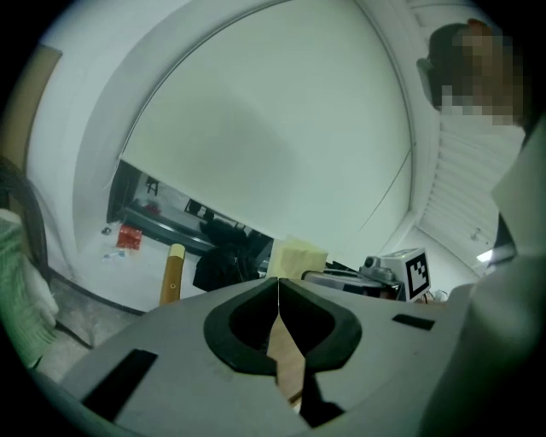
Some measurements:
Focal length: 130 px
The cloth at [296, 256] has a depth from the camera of 0.160 metres.
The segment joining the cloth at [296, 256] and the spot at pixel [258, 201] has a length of 0.465 metres.
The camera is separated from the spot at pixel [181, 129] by 0.338 metres.
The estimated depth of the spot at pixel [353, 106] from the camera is 0.534 metres.
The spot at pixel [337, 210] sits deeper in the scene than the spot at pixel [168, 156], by 0.514 metres.
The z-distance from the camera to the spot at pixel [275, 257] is 0.163 metres.
